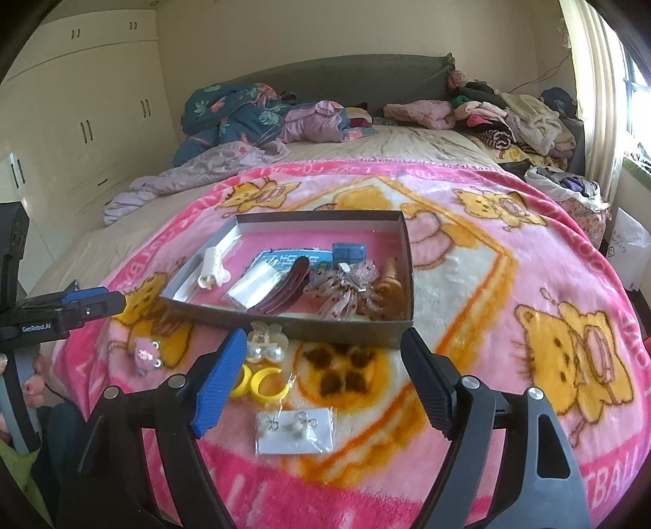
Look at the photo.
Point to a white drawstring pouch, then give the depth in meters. I don't see a white drawstring pouch.
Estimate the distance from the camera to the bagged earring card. The camera is 0.172 m from the bagged earring card.
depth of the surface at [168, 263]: Its depth is about 0.401 m.
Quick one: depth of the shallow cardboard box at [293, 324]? Maybe 0.229 m.
